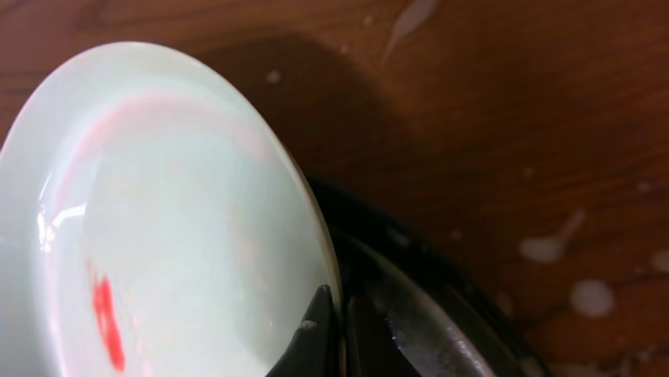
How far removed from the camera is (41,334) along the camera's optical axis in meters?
0.168

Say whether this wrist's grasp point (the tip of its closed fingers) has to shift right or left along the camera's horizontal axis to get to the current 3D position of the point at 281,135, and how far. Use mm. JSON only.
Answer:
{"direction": "left", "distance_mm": 25}

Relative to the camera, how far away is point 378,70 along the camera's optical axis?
17.3 centimetres

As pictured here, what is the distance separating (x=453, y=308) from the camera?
13.3 cm

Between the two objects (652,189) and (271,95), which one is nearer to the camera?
(652,189)

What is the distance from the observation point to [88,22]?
222 mm

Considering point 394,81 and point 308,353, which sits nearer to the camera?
point 308,353

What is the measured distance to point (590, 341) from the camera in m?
0.129

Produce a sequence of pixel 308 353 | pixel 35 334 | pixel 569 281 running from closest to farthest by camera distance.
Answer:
pixel 308 353 < pixel 569 281 < pixel 35 334

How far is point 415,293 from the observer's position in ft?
0.452

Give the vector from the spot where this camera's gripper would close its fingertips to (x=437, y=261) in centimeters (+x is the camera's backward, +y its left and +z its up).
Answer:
(-4.5, -4.4, 0.4)

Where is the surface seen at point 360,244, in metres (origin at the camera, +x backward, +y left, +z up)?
(-0.147, -0.012, -0.025)

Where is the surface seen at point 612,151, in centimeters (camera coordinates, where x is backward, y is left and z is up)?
(-14.3, -11.9, 1.5)

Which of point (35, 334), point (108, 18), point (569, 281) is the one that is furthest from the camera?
point (108, 18)

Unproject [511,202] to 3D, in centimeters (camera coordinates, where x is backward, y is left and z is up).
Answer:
(-14.5, -7.7, -0.7)

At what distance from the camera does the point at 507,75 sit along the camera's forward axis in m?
0.158

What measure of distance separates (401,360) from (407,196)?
103 millimetres

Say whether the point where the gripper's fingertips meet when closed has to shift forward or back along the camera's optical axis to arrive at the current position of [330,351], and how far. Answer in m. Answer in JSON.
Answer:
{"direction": "back", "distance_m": 0.029}

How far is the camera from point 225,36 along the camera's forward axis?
198 millimetres

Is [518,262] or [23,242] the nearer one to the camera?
[518,262]

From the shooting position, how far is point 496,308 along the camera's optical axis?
136mm

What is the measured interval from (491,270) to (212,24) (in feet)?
0.656

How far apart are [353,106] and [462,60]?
57 mm

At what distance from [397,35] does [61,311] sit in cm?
22.3

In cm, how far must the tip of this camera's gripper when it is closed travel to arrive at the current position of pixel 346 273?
5.2

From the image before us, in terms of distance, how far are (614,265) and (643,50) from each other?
9.7 cm

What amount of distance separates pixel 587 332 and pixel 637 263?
0.110 feet
